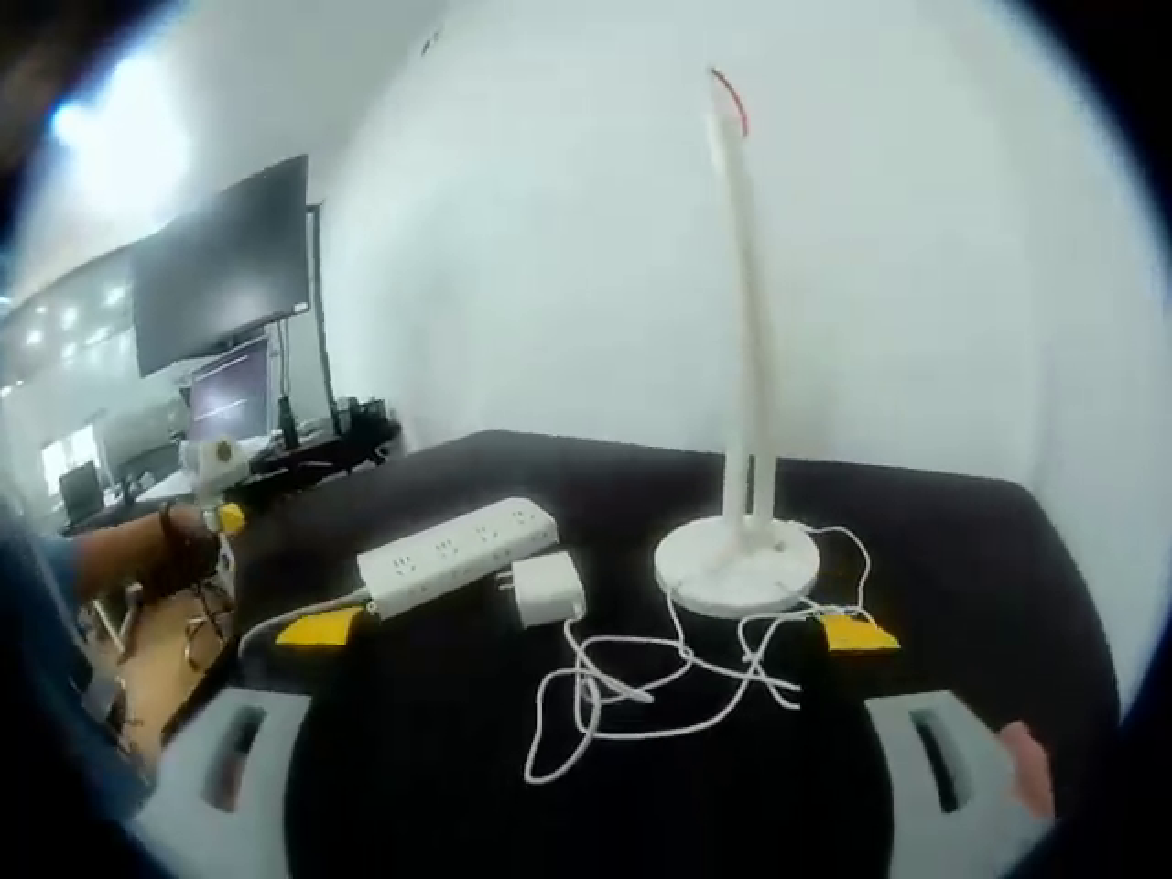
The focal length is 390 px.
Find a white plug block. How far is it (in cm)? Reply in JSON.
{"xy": [546, 585], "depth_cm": 28.2}
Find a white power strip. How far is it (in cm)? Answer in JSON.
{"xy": [425, 566], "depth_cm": 32.0}
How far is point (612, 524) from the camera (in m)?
0.427
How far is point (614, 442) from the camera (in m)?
0.748
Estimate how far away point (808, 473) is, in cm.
47.8
